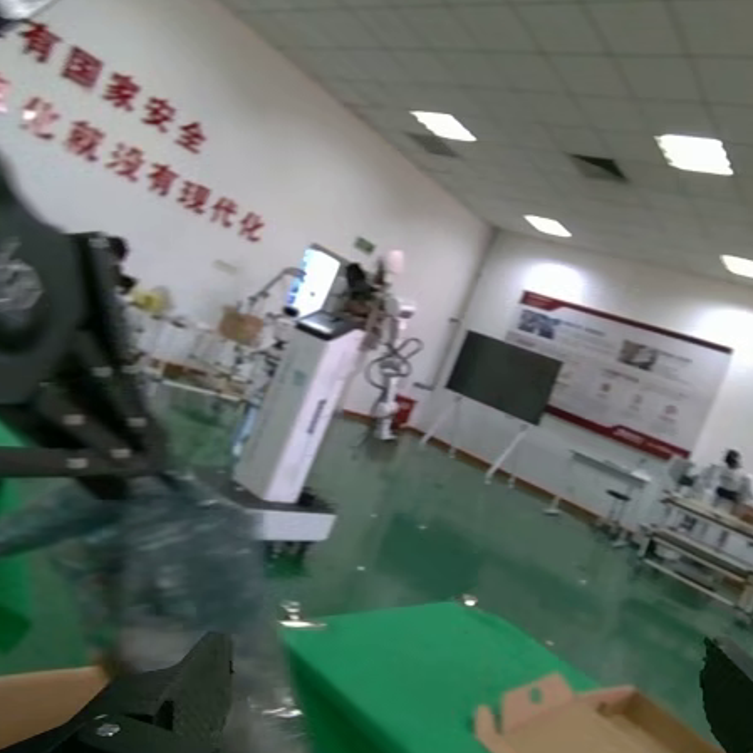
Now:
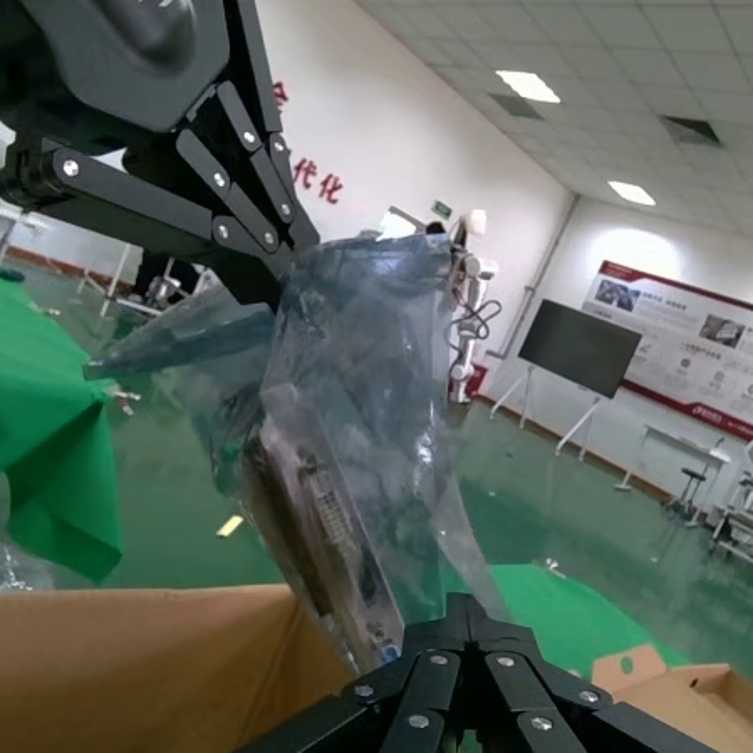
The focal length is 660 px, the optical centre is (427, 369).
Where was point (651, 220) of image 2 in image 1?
[567, 251]
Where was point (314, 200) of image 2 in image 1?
[233, 239]
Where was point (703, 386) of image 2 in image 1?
[623, 409]
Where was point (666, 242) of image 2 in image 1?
[582, 272]
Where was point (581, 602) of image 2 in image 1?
[497, 636]
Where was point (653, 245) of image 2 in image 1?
[570, 275]
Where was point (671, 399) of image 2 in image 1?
[594, 423]
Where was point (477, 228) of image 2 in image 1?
[395, 268]
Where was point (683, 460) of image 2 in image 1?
[608, 482]
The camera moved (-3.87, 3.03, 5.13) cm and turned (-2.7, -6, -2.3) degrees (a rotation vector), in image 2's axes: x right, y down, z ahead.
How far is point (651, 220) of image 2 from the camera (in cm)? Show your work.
Match in image 1: (567, 251)
Lens distortion: small
Corrected for the turn = (567, 251) rotated by (2.7, 6, 2.3) degrees = (648, 222)
Disparity in x = 648 - 651 = -3 px, too small to triangulate
Estimated depth ≈ 882.9 cm
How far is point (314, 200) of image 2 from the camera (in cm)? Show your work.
Match in image 1: (233, 239)
Lens distortion: small
Corrected for the turn = (233, 239) rotated by (2.7, 6, 2.3) degrees = (310, 204)
Disparity in x = 310 - 314 = -4 px, too small to triangulate
Estimated depth ≈ 730.8 cm
